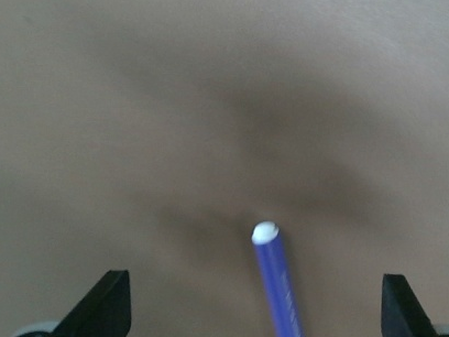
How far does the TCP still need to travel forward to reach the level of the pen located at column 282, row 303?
about 86 millimeters
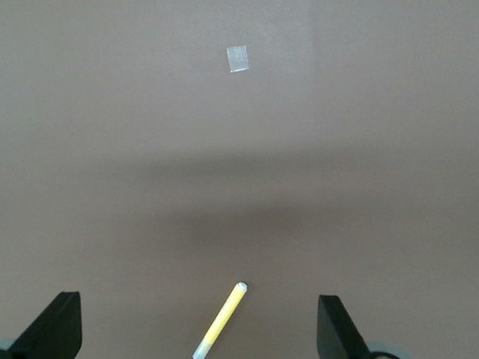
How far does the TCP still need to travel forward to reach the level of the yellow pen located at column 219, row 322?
about 365 millimeters
